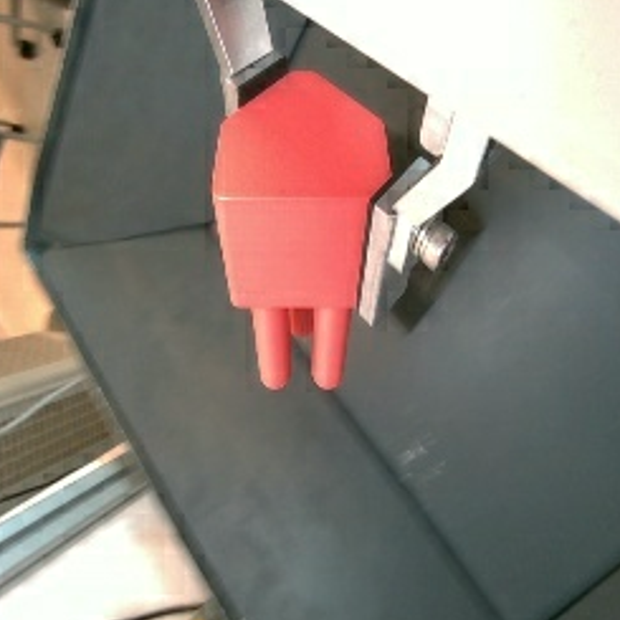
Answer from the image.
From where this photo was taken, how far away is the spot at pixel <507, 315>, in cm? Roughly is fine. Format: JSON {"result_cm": 40}
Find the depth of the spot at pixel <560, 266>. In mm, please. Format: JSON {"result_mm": 374}
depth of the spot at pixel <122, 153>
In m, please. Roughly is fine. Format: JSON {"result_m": 0.49}
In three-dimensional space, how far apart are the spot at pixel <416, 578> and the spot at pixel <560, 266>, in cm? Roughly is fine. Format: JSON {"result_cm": 28}
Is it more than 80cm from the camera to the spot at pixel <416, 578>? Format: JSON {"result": false}
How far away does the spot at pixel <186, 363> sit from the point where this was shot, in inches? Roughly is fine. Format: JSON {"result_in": 19}
